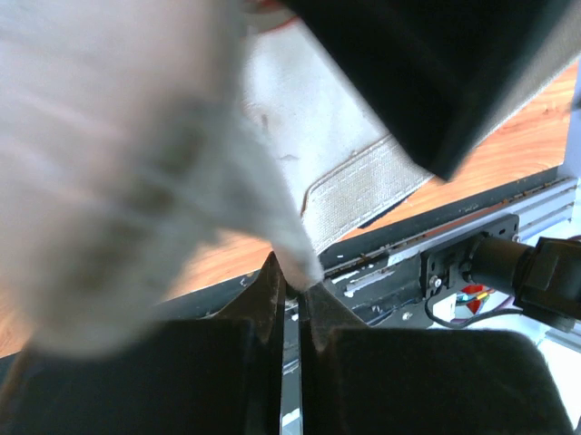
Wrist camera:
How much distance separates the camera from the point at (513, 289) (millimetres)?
That's 389 millimetres.

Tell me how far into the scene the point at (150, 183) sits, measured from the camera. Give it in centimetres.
Maybe 18.1 centimetres.

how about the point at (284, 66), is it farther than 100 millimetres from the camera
Yes

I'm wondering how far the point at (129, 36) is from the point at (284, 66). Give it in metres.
Looks like 0.084 metres.

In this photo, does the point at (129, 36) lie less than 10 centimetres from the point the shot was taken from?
No

